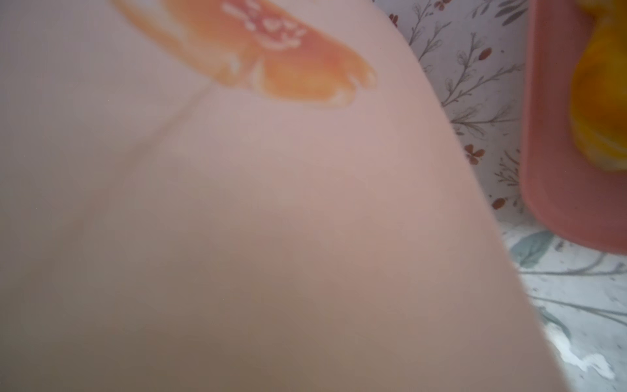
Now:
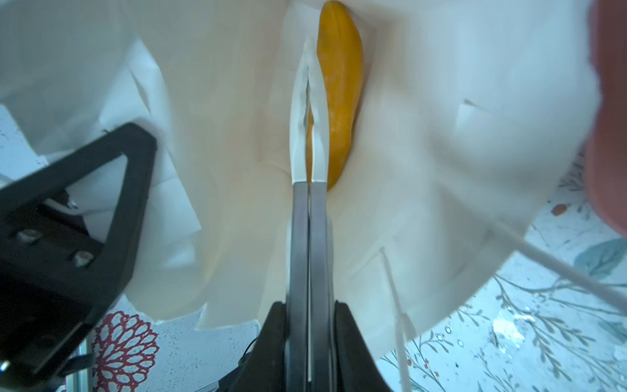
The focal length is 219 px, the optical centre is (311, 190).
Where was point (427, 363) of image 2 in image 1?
hidden
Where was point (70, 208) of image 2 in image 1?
out of view
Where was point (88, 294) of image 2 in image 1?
out of view
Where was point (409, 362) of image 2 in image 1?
hidden
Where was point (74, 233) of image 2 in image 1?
out of view
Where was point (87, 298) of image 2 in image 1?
out of view
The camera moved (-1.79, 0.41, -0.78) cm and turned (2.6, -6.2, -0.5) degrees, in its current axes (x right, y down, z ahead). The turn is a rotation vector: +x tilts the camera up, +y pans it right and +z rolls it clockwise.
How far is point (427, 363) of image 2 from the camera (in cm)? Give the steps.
Match in image 1: hidden, so can't triangulate
Depth ≈ 21.6 cm
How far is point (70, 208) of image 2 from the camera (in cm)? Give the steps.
Match in image 1: out of view, so can't triangulate
Depth ≈ 11.3 cm
